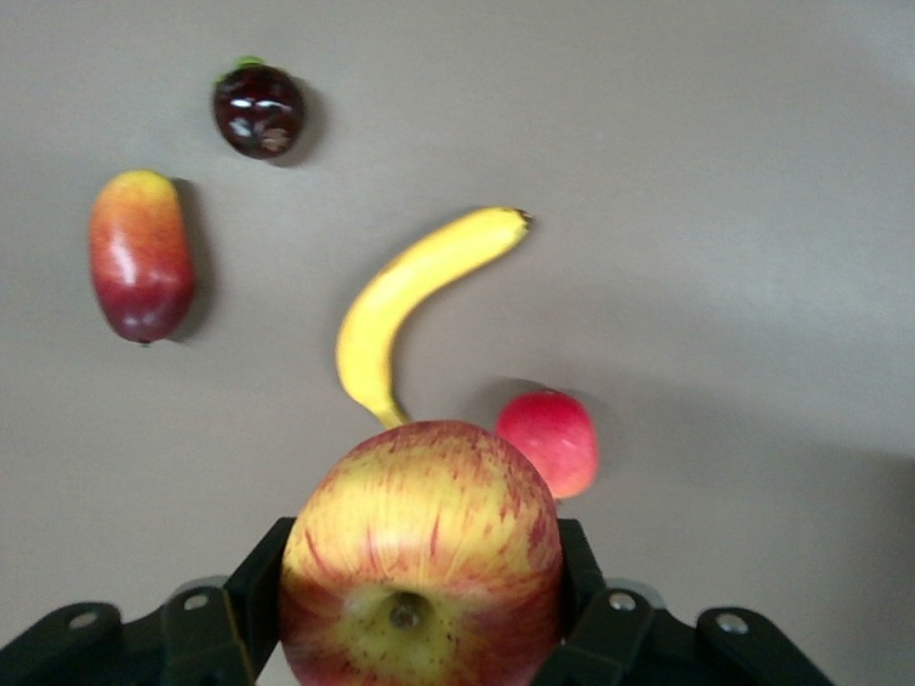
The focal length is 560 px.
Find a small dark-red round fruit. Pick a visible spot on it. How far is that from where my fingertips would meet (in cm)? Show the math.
Where the fingertips would meet: at (427, 558), depth ≈ 16.4 cm
Small dark-red round fruit: at (259, 112), depth ≈ 35.8 cm
Ahead = object depth - fingertip depth = 35.8 - 16.4 = 19.4 cm
Right of the fingertips ≈ -12.1 cm
Down from the fingertips ≈ -21.6 cm
Total distance = √(ahead² + right² + down²) = √(19.4² + (-12.1)² + (-21.6)²) = 31.5 cm
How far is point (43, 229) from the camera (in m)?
0.43
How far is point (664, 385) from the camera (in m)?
0.43
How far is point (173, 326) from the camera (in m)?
0.41
